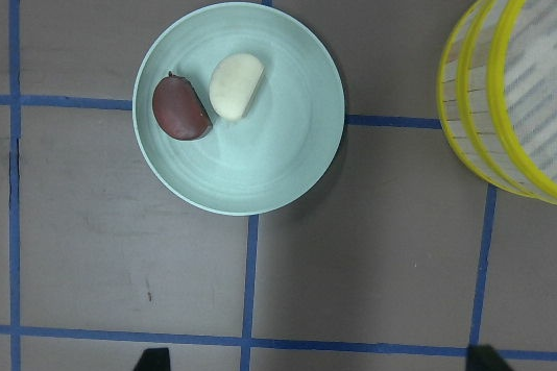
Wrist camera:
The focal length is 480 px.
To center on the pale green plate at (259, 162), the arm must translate left.
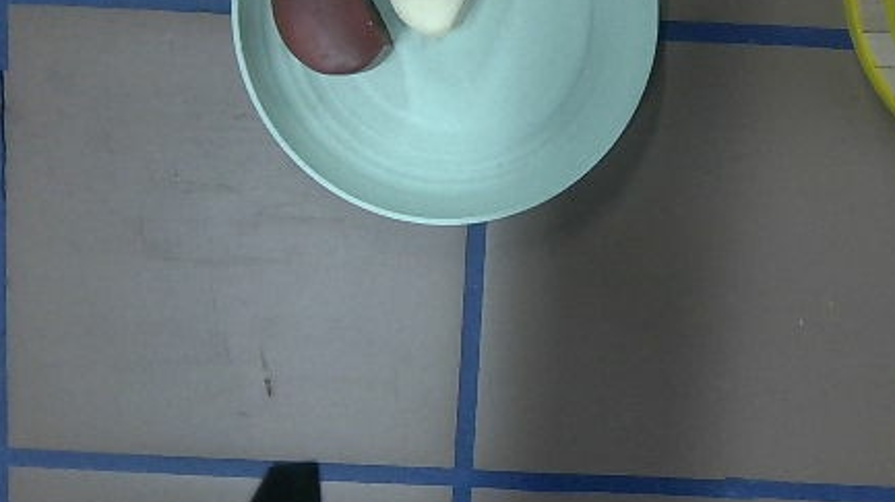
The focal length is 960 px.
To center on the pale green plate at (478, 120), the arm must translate left.
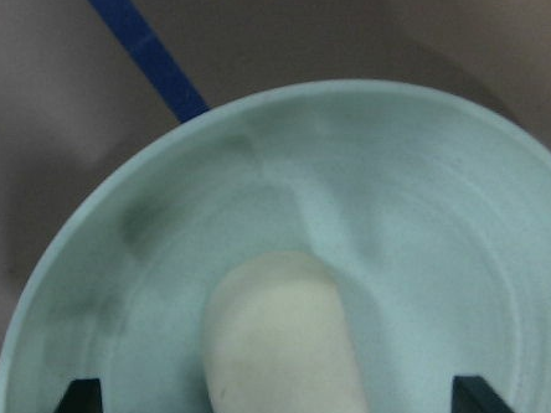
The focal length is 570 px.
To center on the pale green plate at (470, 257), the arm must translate right.
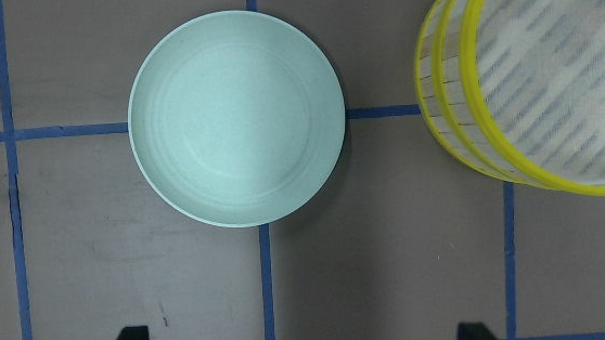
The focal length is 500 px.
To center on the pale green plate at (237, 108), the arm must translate left.
